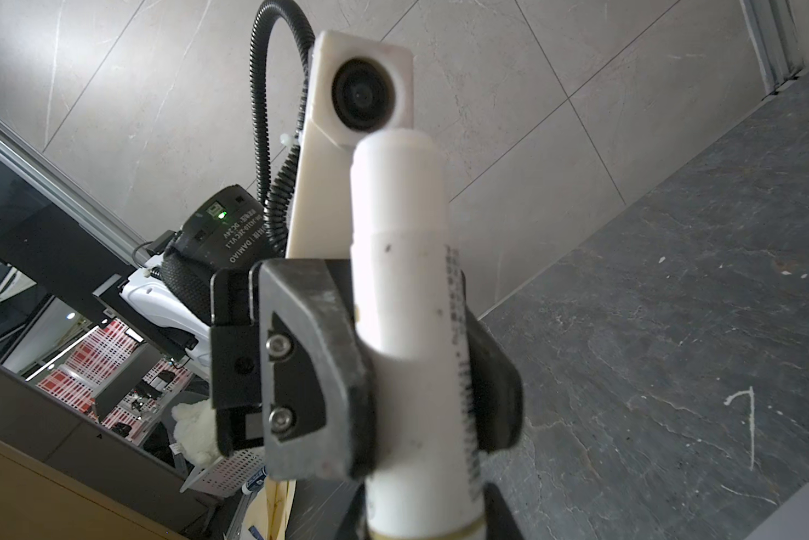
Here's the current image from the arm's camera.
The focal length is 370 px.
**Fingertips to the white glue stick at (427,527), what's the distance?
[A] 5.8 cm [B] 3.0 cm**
B

